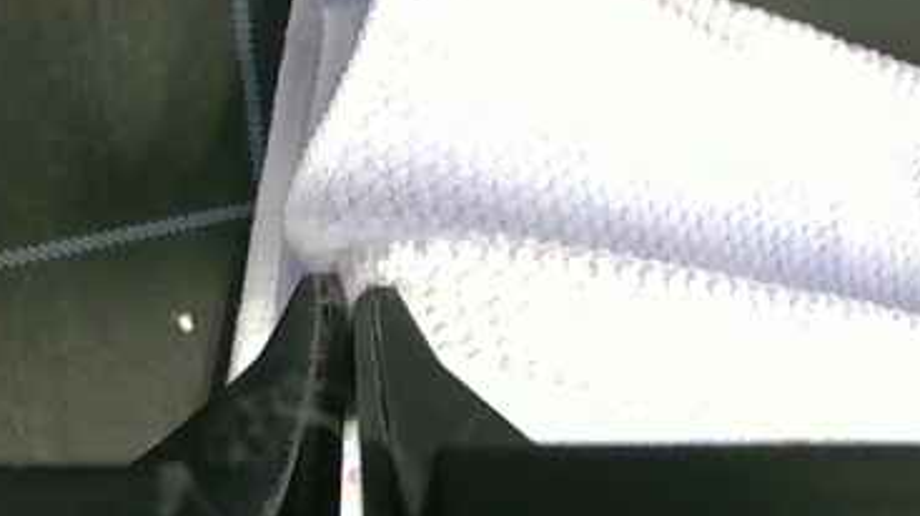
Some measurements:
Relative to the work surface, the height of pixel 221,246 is 0.0 cm.
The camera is 18.7 cm above the work surface.
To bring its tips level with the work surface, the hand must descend 5.6 cm.
